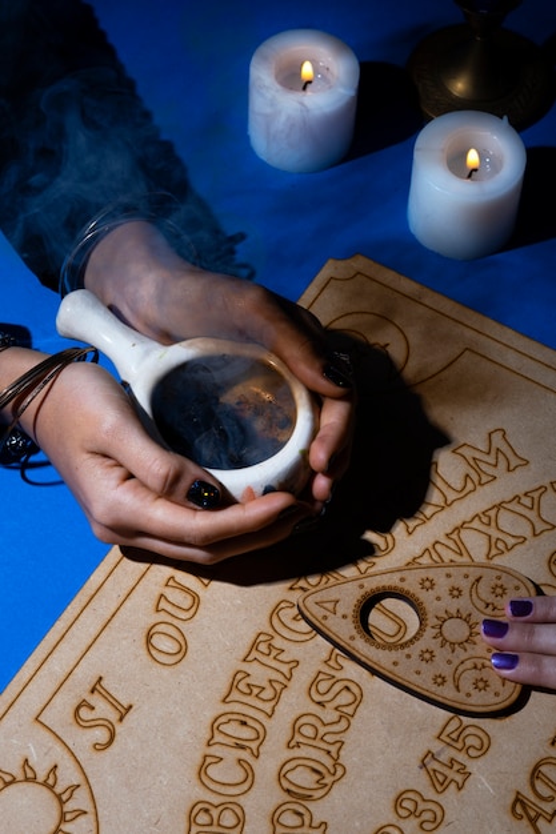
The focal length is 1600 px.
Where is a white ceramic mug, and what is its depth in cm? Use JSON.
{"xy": [168, 359], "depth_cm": 84.1}
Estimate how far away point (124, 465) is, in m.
0.83
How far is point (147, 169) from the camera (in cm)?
103.9
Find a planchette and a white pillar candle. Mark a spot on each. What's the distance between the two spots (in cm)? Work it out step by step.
Planchette: pixel (424, 629), depth ≈ 84.7 cm
White pillar candle: pixel (463, 187), depth ≈ 97.1 cm
Offset in the image plane ≈ 25.4 cm
Depth offset = 97.1 - 84.7 = 12.4 cm
Total distance = sqrt(offset in the image plane^2 + depth offset^2) = sqrt(25.4^2 + 12.4^2) = 28.3 cm
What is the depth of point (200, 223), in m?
1.03
